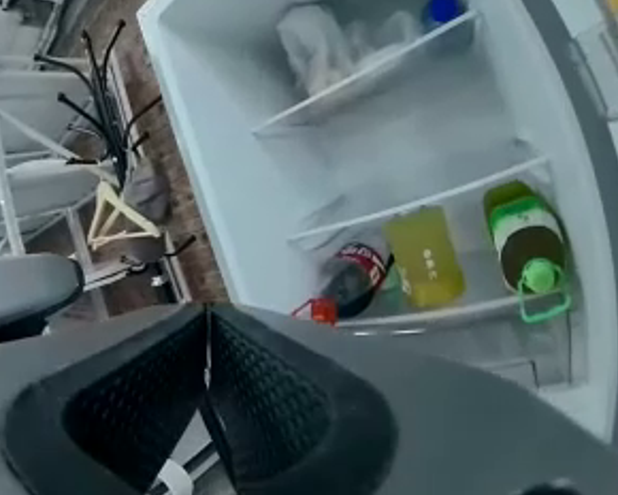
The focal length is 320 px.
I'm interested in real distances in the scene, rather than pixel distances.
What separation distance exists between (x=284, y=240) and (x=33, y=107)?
58.14 inches

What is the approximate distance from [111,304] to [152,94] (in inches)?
61.68

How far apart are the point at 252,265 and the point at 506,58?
0.462m

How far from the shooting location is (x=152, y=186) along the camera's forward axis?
0.714 meters

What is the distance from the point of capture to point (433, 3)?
0.389 meters

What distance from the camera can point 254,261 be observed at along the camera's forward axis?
51.4cm

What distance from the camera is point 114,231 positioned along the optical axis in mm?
892

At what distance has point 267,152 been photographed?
1.928 feet

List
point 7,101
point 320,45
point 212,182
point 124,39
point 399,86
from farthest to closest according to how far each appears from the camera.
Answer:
1. point 124,39
2. point 7,101
3. point 399,86
4. point 320,45
5. point 212,182

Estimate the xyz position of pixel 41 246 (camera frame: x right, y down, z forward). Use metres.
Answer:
(-2.366, 0.161, 2.360)

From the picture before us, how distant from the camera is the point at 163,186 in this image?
739 mm

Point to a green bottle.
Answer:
(523, 240)

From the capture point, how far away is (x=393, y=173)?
75.3cm

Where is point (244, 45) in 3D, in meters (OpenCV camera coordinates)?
(-0.120, -0.419, 0.582)

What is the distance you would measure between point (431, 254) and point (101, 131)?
32.88 inches

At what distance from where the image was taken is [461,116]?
25.43 inches

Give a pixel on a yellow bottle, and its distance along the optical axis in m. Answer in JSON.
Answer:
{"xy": [427, 252], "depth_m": 0.534}

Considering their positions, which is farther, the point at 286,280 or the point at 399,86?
the point at 399,86

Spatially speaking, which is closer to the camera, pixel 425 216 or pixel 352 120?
pixel 425 216
